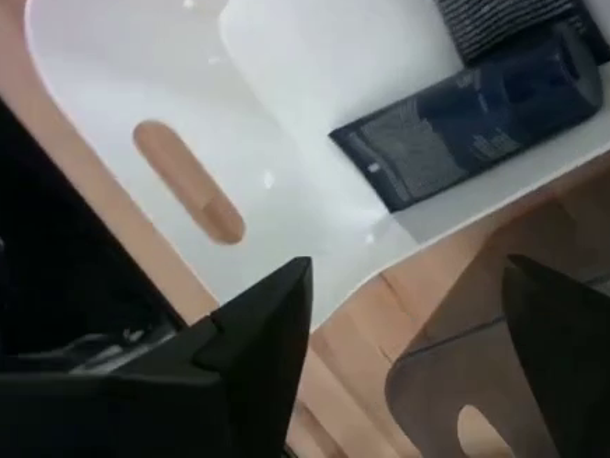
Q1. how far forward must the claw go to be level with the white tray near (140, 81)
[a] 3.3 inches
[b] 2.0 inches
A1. a

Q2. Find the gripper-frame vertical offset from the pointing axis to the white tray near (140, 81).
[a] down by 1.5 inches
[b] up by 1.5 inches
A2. b

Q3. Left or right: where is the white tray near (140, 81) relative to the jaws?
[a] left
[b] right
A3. a

